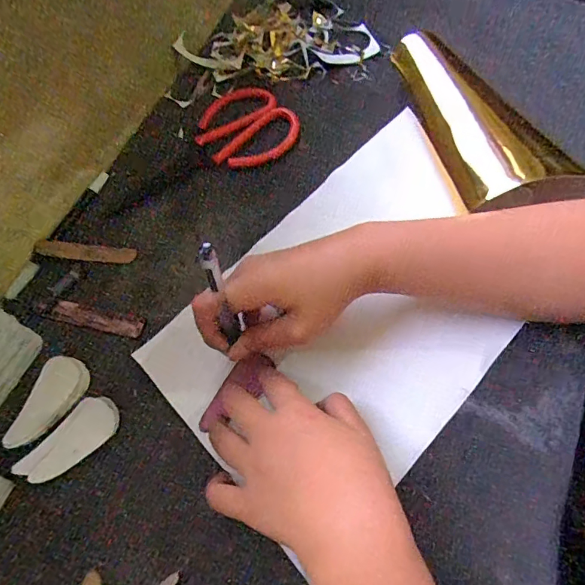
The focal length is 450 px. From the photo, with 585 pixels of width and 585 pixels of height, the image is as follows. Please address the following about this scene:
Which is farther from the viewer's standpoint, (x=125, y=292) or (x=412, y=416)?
(x=125, y=292)

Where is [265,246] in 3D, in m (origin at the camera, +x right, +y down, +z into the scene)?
(-0.024, -0.041, 0.404)

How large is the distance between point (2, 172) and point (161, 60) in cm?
19.8

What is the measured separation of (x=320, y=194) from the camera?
1.398 feet

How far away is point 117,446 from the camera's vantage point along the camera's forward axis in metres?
0.330

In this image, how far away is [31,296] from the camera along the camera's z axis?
388 millimetres

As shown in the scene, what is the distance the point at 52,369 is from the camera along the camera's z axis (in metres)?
0.350

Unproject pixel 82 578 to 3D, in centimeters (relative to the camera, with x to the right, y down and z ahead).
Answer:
(-13.5, 18.4, 29.1)

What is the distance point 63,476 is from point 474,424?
29.3 cm

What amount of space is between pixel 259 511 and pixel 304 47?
0.461 m

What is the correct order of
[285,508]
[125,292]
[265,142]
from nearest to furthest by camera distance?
[285,508], [125,292], [265,142]

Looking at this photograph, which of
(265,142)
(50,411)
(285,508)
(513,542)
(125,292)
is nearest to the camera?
(285,508)

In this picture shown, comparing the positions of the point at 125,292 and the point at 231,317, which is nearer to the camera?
the point at 231,317

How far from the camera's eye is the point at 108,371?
1.165 ft

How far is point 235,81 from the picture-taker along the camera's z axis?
47.8 cm

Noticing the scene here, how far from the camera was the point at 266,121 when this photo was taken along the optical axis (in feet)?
1.480

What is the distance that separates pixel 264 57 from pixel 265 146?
115 mm

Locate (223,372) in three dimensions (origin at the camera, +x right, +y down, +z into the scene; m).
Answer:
(-0.052, 0.061, 0.340)

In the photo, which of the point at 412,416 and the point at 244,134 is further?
the point at 244,134

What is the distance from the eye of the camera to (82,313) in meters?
0.383

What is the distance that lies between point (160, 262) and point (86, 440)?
0.513 feet

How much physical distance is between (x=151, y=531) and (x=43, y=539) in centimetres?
7.0

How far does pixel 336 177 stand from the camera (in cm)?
43.1
